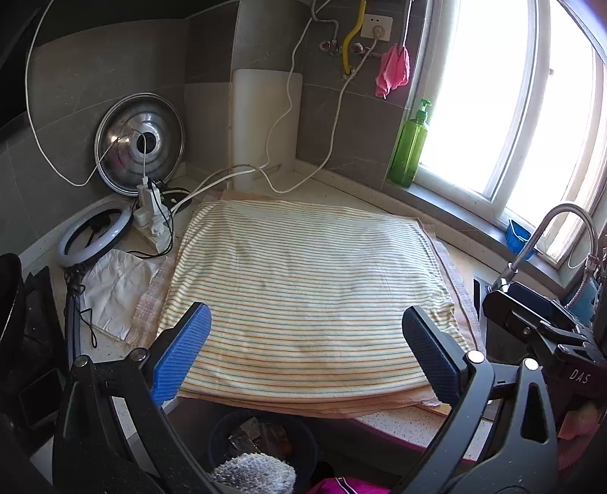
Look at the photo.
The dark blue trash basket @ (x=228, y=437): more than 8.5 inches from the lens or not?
Yes.
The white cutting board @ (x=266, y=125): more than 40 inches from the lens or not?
No.
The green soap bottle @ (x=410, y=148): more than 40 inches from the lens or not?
No.
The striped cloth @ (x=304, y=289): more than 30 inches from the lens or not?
No.
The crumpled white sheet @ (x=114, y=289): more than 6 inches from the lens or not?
Yes.
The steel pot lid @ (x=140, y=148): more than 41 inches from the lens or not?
No.
